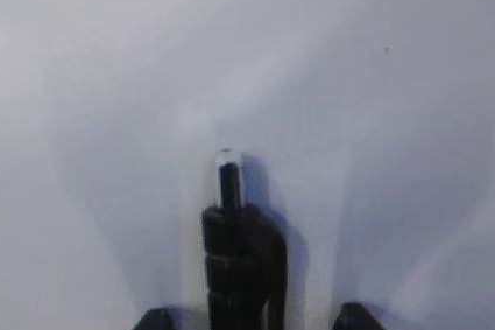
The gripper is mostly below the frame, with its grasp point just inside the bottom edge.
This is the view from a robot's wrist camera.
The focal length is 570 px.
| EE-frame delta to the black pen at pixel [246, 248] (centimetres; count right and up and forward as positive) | [-0.1, 2.1, -0.5] |
